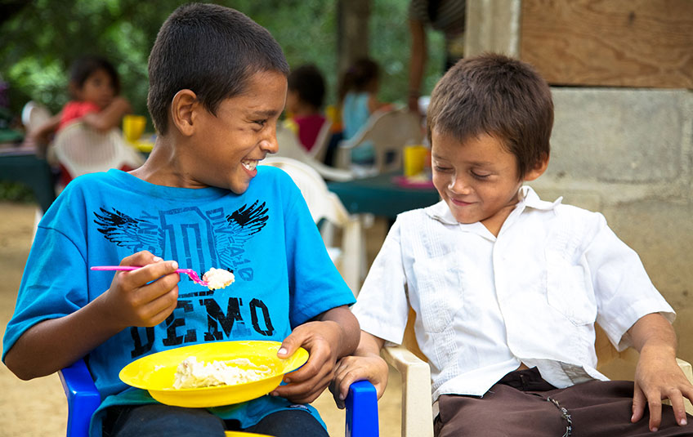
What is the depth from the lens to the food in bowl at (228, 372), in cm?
134.0
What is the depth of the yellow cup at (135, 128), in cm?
624.8
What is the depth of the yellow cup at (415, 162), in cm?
380.9
